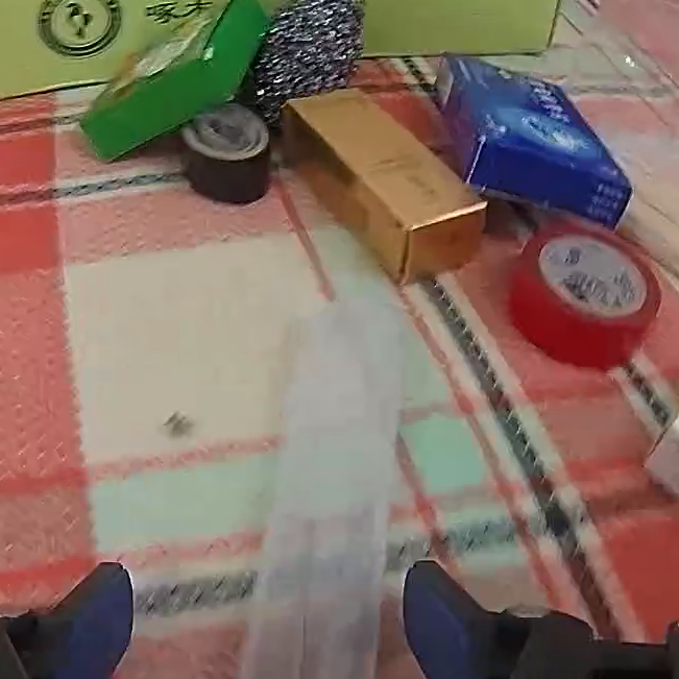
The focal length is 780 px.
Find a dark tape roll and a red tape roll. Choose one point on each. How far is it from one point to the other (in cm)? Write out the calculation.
Dark tape roll: pixel (224, 142), depth ≈ 25.7 cm
Red tape roll: pixel (583, 292), depth ≈ 21.6 cm
Gap in the image plane ≈ 12.2 cm
Depth gap = 25.7 − 21.6 = 4.1 cm
Straight-line distance = √(gap in the image plane² + depth gap²) = √(12.2² + 4.1²) = 12.9 cm
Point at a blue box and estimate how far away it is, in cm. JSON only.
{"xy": [526, 142], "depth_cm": 23.0}
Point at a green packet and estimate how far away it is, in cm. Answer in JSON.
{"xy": [184, 75], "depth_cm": 24.2}
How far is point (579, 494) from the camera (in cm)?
18.9
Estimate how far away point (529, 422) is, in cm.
20.4
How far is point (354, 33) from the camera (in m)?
0.292
